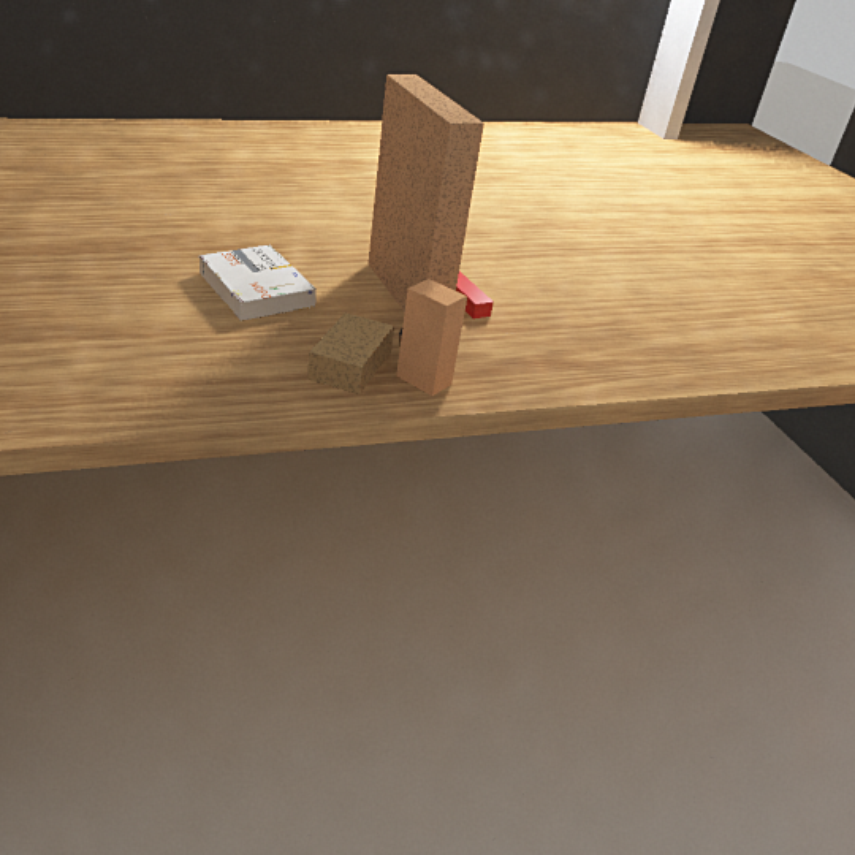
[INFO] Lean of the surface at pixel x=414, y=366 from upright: 0°
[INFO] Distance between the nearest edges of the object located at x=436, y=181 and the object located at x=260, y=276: 109 millimeters
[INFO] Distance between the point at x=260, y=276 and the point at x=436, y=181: 262 millimeters
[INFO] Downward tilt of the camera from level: 35°
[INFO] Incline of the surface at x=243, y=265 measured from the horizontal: 0°
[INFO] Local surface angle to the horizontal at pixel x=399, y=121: 90°
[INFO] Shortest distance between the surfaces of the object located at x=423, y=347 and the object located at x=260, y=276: 175 millimeters
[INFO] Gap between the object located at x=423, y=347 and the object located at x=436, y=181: 77 millimeters
